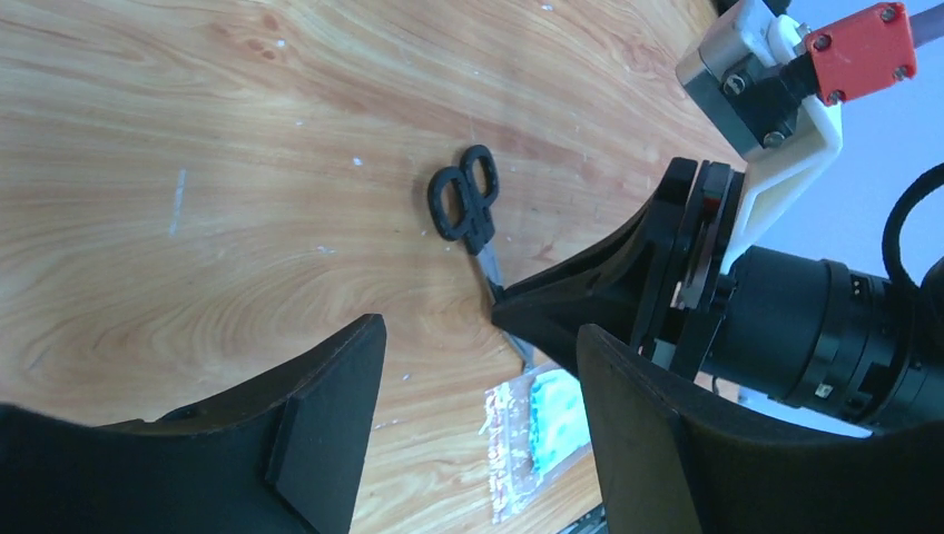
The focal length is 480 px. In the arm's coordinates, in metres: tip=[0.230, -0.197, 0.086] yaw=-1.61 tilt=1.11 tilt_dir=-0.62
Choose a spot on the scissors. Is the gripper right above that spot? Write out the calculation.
Scissors: at (473, 228)
Spot straight below the gripper: (341, 309)
Gap right in the picture ≈ 0.069 m
Gap up in the picture ≈ 0.037 m
Picture right, in the arm's axes = (cos(yaw), sin(yaw)) = (cos(-1.61), sin(-1.61)) = (-0.039, -0.999)
Picture up, in the arm's axes = (-sin(yaw), cos(yaw)) = (0.999, -0.039)
Move = gap right × picture right + gap up × picture up = 0.069 × (-0.039, -0.999) + 0.037 × (0.999, -0.039) = (0.034, -0.070) m
Target = tip + move = (0.230, -0.197) + (0.034, -0.070) = (0.264, -0.267) m
Length of the move = √(0.034² + (-0.070)²) = 0.078 m
Lined up (within 0.02 m)? 0.078 ≥ 0.02, so no
